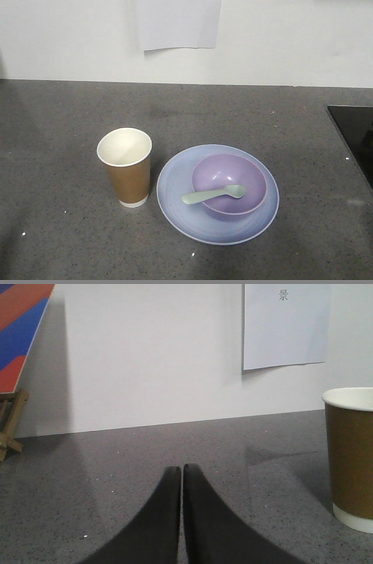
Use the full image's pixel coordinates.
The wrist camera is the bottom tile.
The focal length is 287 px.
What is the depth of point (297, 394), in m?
0.672
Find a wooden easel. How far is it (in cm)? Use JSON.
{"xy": [11, 424], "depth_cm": 58.7}
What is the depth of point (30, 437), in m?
0.688
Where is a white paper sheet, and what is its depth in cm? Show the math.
Location: (285, 325)
Edge pixels: (242, 327), (327, 327)
Apparent size = 327 − 242 = 85 px
Actual size ≈ 18.5 cm
Distance = focal length × actual size / apparent size = 287 × 18.5 / 85 = 62.5 cm
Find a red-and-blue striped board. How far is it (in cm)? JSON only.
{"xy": [20, 325], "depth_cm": 48.4}
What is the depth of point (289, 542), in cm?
27.9
